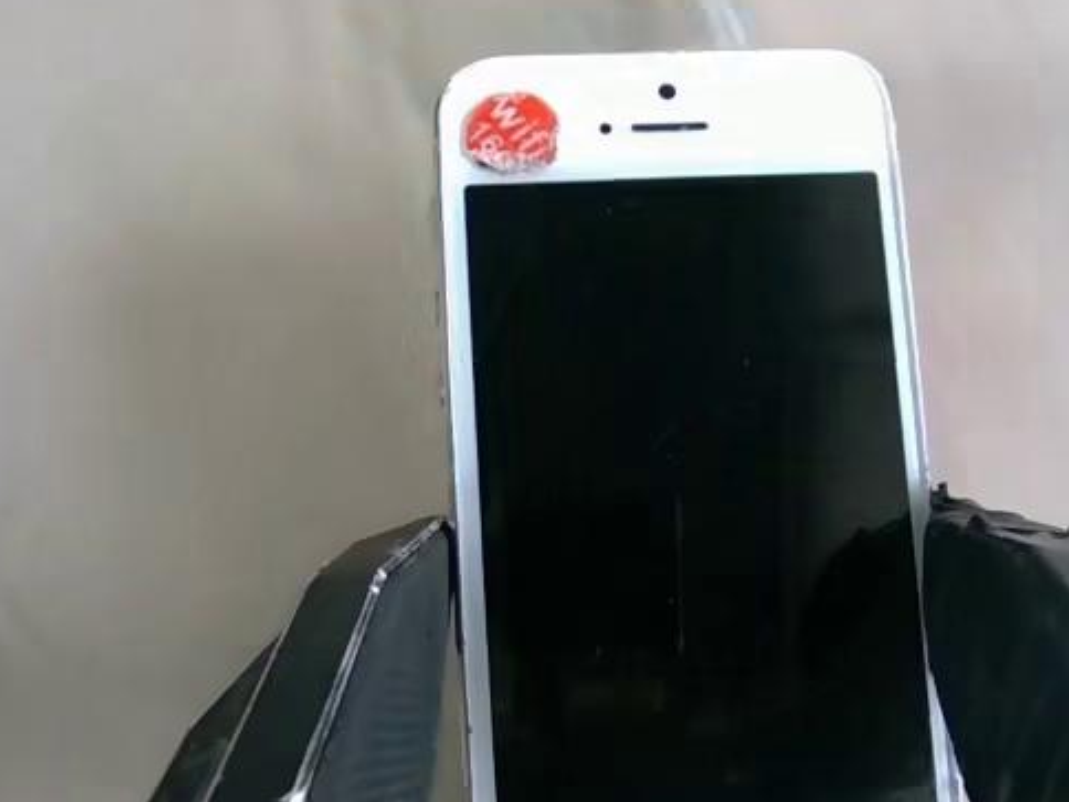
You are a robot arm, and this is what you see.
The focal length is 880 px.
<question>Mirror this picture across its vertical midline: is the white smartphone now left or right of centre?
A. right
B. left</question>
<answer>B</answer>
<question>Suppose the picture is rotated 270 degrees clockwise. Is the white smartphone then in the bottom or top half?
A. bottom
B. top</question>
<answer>B</answer>
